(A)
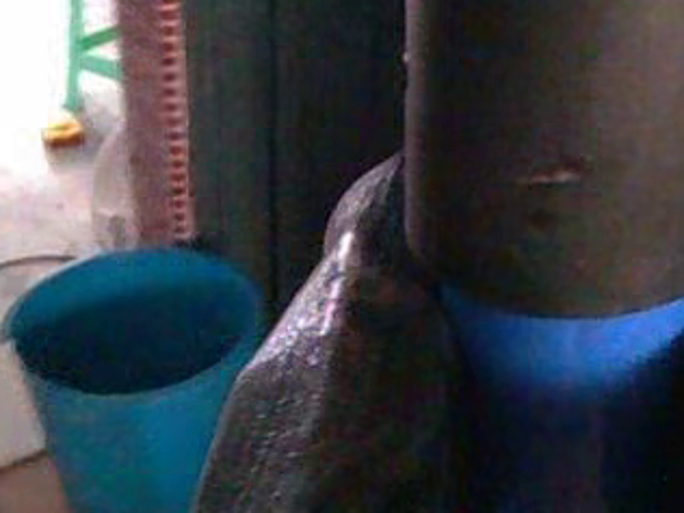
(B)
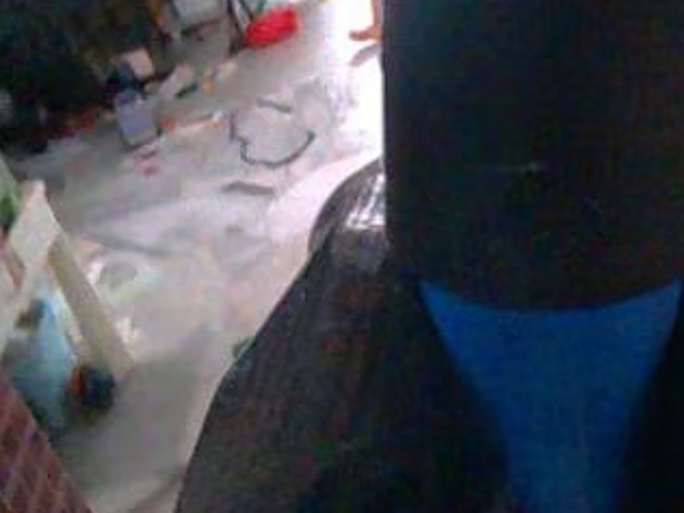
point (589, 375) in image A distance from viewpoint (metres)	0.065
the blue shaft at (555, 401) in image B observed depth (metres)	0.068
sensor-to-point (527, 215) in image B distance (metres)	0.060
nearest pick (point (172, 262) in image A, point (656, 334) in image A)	point (656, 334) in image A
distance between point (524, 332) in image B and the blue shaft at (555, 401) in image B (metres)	0.007
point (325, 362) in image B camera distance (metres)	0.064
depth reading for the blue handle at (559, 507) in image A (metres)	0.075
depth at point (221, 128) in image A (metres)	1.105
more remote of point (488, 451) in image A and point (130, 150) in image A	point (130, 150) in image A
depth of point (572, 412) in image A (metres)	0.067
